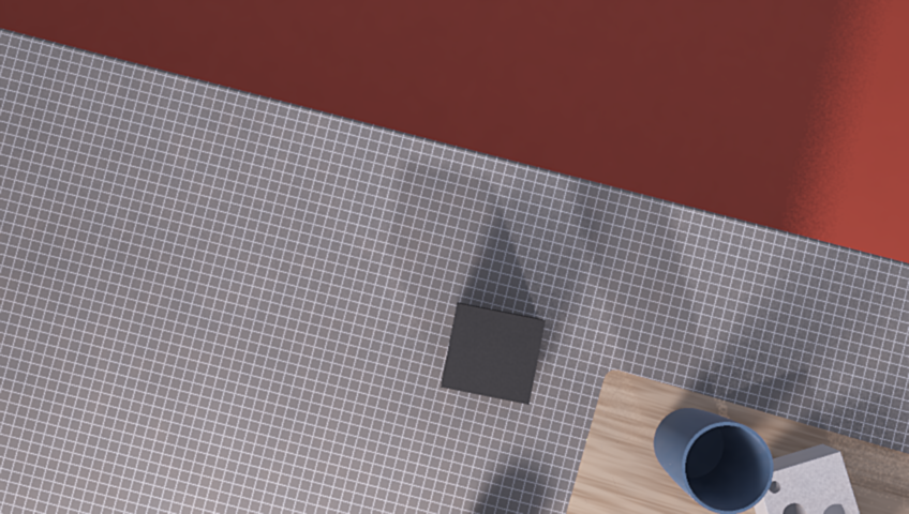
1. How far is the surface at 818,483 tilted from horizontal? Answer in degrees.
0
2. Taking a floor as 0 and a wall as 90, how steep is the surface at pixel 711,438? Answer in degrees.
0
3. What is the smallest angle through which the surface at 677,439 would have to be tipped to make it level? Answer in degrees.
89
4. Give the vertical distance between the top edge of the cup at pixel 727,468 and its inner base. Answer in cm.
9.2
